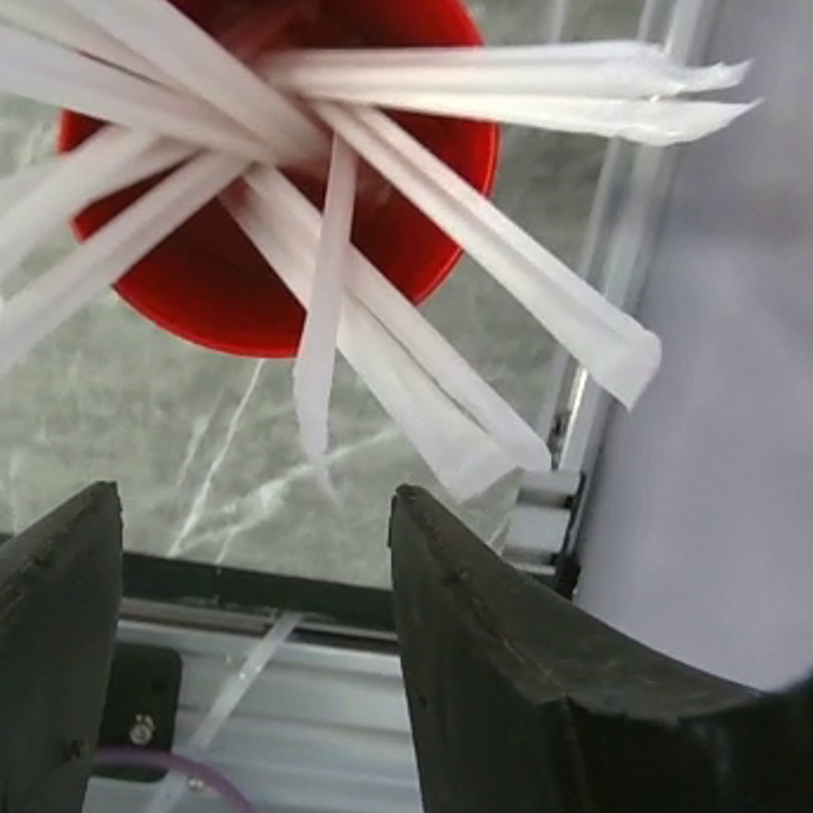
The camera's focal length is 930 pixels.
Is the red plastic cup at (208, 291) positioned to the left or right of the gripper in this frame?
left
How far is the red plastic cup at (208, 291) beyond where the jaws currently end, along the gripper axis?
~4.4 inches
